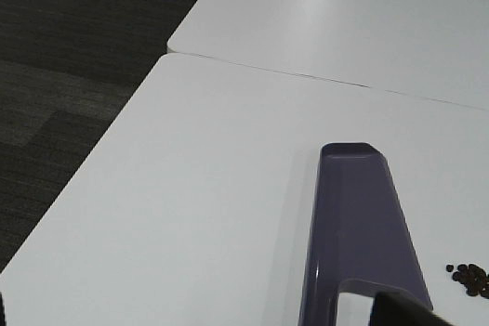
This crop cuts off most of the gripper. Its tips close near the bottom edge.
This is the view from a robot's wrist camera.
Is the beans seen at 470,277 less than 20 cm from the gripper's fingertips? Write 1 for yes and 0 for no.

0

